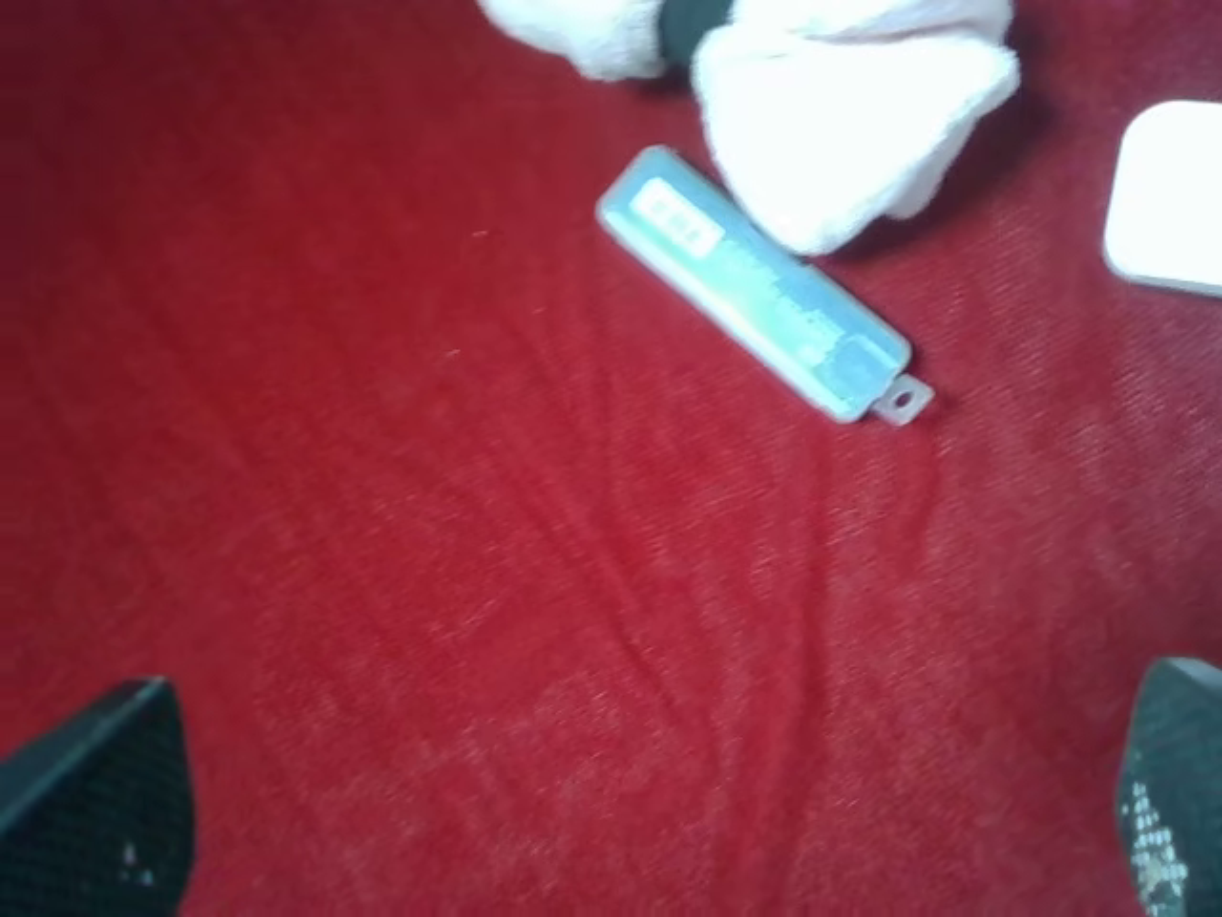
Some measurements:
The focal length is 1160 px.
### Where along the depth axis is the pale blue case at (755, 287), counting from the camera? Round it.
42 centimeters

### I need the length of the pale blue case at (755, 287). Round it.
14 centimeters

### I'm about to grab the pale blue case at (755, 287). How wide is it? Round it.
4 centimeters

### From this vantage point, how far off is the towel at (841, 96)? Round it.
37 centimeters

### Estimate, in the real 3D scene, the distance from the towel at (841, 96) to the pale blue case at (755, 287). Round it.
8 centimeters

